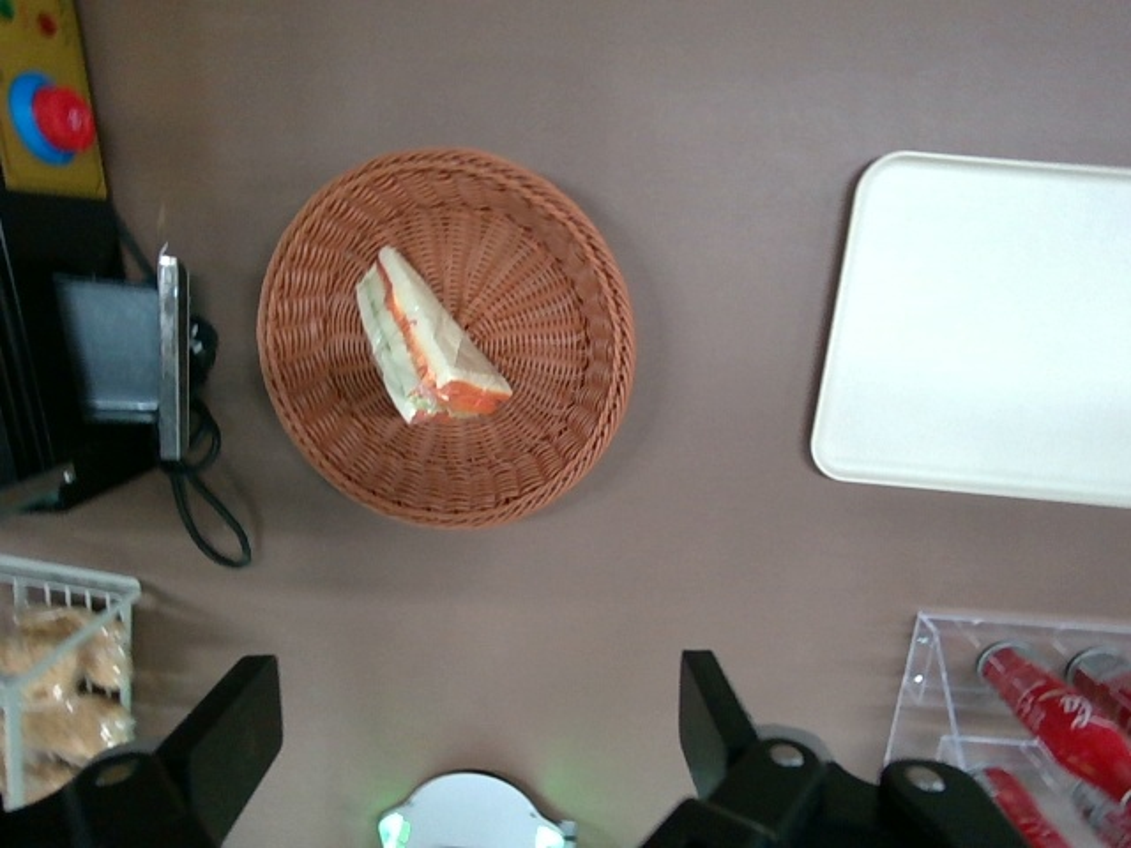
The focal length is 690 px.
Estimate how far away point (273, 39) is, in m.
0.53
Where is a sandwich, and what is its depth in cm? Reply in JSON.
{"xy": [423, 343], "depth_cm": 47.7}
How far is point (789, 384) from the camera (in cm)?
57.8
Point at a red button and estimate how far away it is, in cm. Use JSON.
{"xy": [52, 126], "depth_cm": 48.4}
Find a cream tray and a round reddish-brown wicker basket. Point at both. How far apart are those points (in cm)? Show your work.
Cream tray: at (990, 318), depth ≈ 55.3 cm
Round reddish-brown wicker basket: at (546, 442), depth ≈ 57.8 cm
Offset in the image plane ≈ 37.5 cm
Depth offset = 57.8 - 55.3 = 2.5 cm
Straight-line distance = √(offset in the image plane² + depth offset²) = √(37.5² + 2.5²) = 37.6 cm
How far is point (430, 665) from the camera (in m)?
0.67
